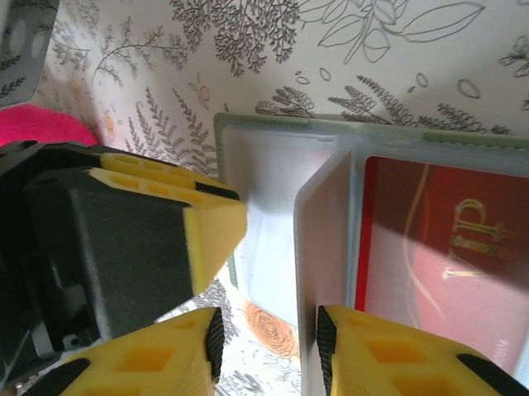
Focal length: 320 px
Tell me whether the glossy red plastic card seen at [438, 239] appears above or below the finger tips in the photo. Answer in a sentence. The glossy red plastic card seen at [438, 239] appears above the finger tips in the photo.
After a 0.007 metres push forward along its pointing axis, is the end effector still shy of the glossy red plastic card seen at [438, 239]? yes
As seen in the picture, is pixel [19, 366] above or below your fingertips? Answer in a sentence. Pixel [19, 366] appears below the fingertips in the picture.
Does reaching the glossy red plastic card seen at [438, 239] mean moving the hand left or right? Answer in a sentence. From the hand's current position, the glossy red plastic card seen at [438, 239] is to the right.
